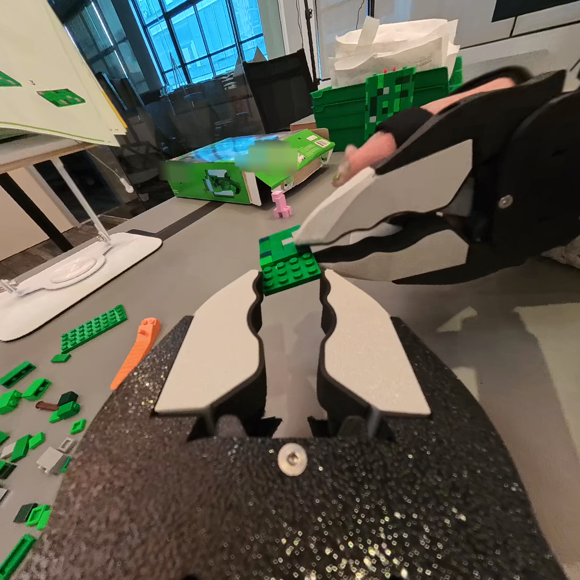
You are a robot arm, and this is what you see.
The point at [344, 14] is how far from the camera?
307.8 centimeters

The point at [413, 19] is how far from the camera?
280.3 centimeters

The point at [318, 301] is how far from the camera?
23.7 centimeters

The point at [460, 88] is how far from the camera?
14.1 centimeters

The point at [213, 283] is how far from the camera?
29.3 centimeters

